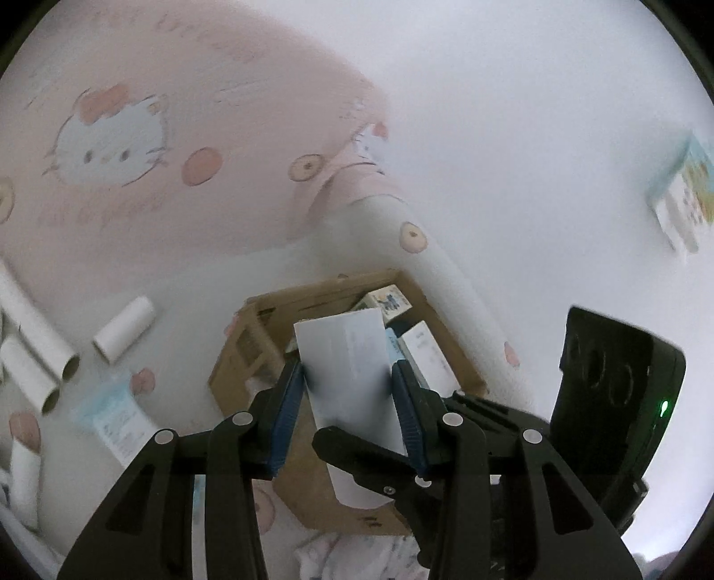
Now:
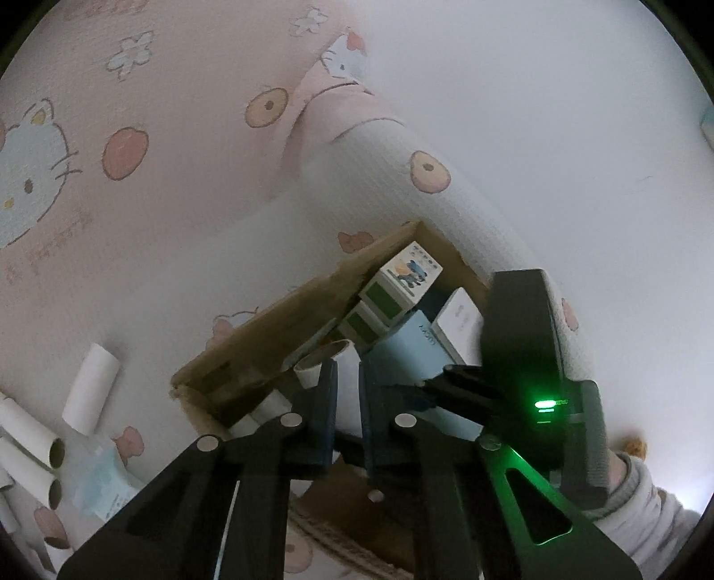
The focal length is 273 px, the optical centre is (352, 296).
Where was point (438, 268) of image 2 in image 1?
[408, 305]
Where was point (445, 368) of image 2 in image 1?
moved
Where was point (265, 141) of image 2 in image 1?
[299, 192]
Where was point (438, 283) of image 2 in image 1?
[406, 314]
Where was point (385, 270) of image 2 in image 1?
[371, 295]
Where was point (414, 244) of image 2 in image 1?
[393, 286]
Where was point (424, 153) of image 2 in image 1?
[411, 224]
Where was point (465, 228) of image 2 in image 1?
[431, 279]
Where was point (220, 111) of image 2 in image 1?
[274, 160]
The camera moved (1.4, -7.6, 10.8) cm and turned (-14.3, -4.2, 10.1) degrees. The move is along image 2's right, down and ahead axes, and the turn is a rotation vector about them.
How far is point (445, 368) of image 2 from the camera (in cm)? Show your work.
In image 1: it moved, so can't triangulate
Depth by eye ≈ 20.0 cm
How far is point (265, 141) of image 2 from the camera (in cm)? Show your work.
In image 1: (299, 192)
Lens distortion: too large to triangulate
Depth by eye ≈ 34.0 cm
